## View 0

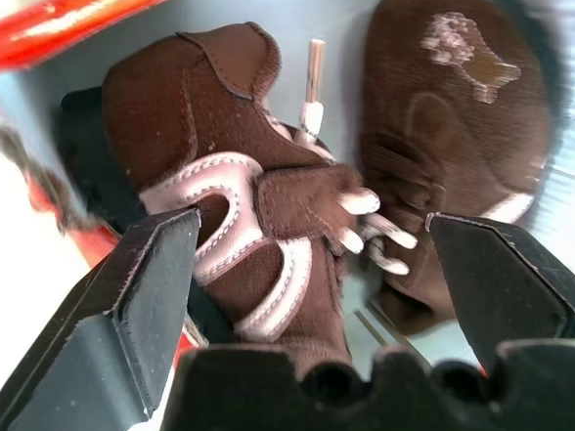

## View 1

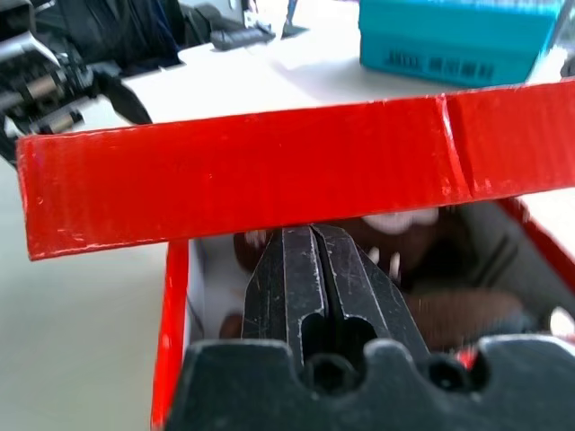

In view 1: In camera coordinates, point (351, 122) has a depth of 93 mm.
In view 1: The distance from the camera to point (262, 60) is 608 mm.
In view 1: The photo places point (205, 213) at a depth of 88 mm.
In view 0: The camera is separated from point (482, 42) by 120 mm.
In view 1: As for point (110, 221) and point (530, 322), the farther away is point (530, 322).
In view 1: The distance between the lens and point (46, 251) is 85 mm.
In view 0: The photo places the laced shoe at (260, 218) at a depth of 112 mm.
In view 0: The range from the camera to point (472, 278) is 86 mm.
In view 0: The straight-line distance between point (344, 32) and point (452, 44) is 39 mm.
